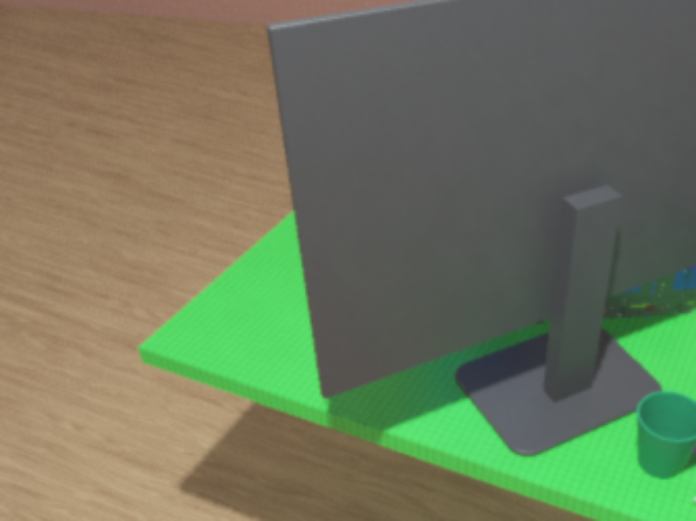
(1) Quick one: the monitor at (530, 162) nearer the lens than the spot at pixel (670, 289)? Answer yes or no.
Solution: yes
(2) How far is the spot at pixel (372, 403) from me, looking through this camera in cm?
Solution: 100.0
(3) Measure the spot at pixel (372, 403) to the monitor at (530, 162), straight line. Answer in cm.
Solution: 36.9
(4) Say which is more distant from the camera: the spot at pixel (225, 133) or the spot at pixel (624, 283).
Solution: spot at pixel (225, 133)
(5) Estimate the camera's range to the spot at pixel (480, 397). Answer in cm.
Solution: 97.9
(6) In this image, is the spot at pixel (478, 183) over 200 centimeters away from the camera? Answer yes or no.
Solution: no
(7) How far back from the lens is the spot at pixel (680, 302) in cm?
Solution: 107.6
